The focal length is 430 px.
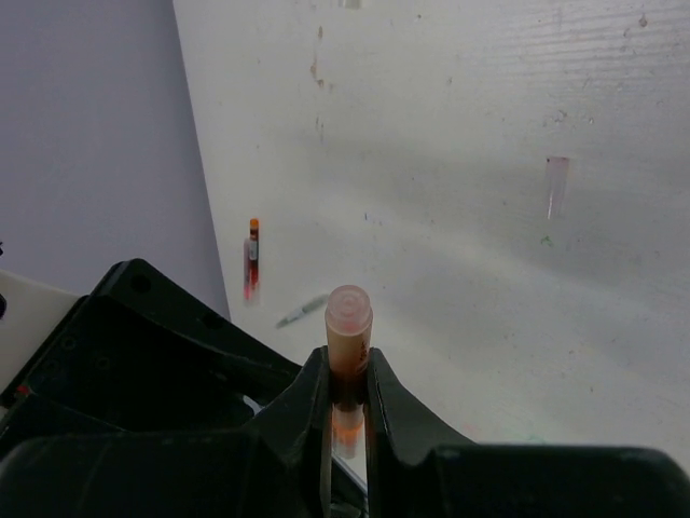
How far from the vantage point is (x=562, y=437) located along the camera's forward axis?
276mm

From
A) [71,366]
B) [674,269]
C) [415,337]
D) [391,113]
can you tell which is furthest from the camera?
[415,337]

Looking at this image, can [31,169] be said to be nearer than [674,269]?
No

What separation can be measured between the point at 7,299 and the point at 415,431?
160 millimetres

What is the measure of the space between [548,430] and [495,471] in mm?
294

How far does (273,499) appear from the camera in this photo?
0.131ft

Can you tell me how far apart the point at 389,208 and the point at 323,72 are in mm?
126

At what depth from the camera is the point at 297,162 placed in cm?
42.0

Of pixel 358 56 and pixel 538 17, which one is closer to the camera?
pixel 538 17

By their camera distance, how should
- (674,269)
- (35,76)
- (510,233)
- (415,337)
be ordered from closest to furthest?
(674,269) < (510,233) < (415,337) < (35,76)

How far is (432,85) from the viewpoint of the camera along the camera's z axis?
270mm

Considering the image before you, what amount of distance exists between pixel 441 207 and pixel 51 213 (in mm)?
522

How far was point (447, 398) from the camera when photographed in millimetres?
354

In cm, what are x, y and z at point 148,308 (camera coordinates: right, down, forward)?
(-8.4, 1.7, 17.2)

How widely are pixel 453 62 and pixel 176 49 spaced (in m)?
0.476

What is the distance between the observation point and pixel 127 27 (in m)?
0.534

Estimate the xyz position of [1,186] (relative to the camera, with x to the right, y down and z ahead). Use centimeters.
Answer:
(-42.5, -9.6, 50.6)

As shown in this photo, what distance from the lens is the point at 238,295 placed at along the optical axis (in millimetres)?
659

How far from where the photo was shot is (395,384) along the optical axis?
10.2 centimetres

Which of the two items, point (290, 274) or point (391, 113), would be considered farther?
point (290, 274)

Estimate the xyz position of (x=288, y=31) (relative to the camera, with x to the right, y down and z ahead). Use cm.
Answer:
(-5.7, -20.4, 36.7)

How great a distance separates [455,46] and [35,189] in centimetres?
54.1

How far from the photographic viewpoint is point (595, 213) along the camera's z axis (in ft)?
0.712
